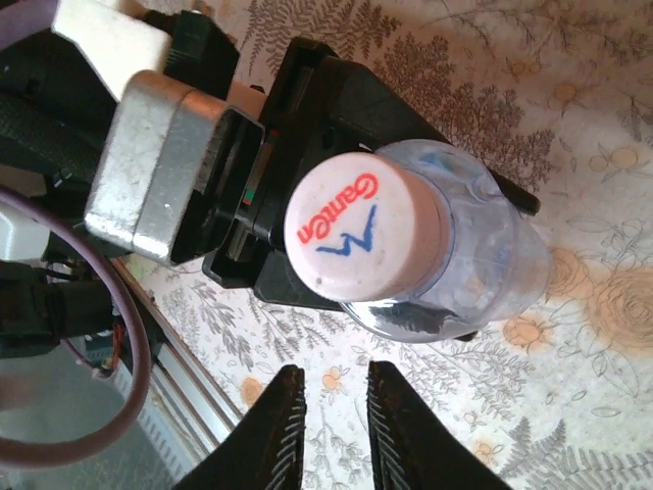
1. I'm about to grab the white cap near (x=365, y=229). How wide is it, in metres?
0.04 m
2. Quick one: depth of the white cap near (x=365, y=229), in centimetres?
8 cm
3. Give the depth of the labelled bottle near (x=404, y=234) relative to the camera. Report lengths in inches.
3 in
